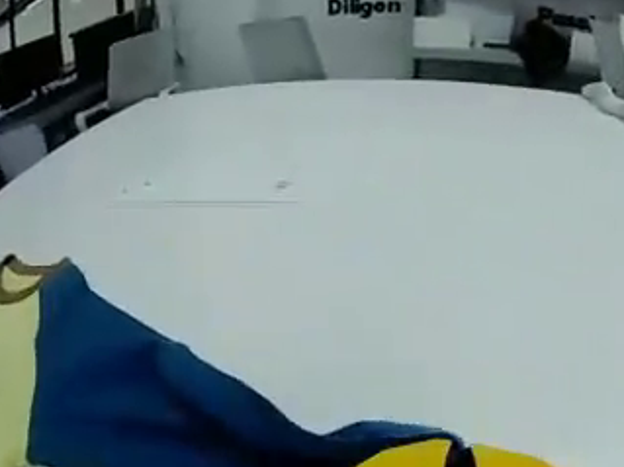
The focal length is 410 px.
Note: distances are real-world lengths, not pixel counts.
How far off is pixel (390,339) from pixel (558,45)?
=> 193.1 cm
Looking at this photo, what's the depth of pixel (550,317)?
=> 23.0 cm
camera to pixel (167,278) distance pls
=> 33.2 cm
